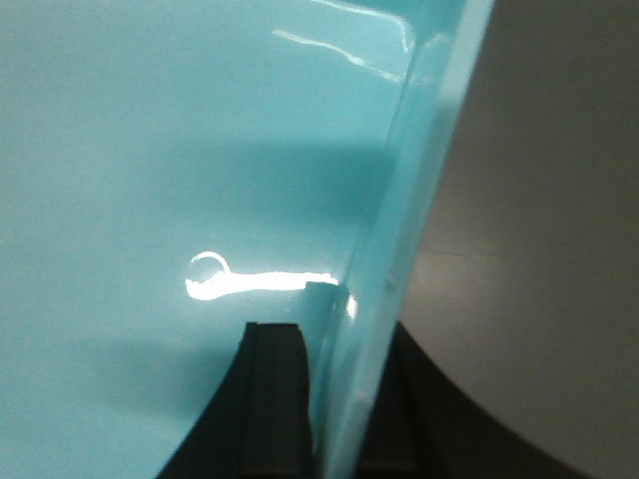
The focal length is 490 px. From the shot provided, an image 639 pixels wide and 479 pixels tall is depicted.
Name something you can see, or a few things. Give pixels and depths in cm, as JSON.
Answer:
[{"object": "bin wall", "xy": [399, 180], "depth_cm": 16.3}]

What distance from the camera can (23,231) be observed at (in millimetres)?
166

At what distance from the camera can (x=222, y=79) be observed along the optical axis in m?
0.162

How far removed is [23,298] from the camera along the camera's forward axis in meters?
0.168

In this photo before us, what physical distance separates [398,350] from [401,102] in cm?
10.3

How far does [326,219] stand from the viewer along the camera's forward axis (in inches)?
6.47

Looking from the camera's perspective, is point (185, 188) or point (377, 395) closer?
point (377, 395)

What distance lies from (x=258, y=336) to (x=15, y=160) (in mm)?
120

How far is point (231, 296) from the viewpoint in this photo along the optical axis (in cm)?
16.4

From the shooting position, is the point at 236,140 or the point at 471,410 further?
the point at 236,140

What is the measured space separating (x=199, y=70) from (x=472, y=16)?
0.316 feet

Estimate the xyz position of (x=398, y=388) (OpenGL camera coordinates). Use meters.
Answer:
(0.013, -0.027, -0.082)

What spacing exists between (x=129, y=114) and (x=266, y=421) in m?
0.122

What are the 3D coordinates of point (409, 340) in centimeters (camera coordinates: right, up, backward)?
(1.7, -2.2, -9.4)

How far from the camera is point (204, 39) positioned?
164 millimetres

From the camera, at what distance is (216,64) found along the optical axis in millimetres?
163

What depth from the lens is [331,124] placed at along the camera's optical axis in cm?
16.4
